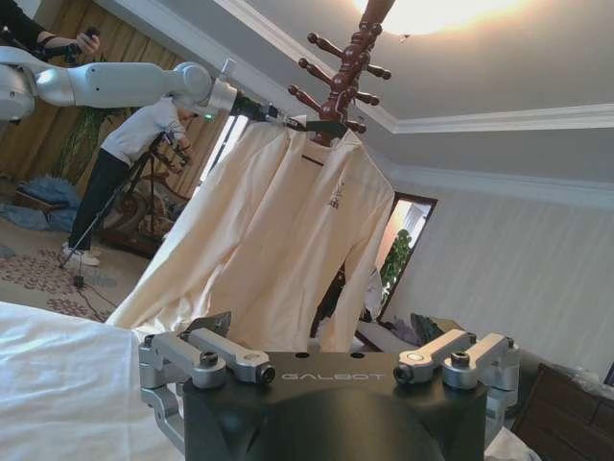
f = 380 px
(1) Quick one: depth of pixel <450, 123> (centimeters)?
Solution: approx. 375.3 centimeters
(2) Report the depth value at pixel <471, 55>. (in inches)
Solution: approx. 105.6 inches
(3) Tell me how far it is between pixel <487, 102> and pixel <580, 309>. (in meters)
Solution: approx. 1.916 meters
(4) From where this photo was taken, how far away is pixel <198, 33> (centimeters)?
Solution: approx. 416.4 centimeters
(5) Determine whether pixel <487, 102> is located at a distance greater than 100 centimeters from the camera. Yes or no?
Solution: yes
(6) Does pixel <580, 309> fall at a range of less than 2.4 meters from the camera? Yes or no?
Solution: no
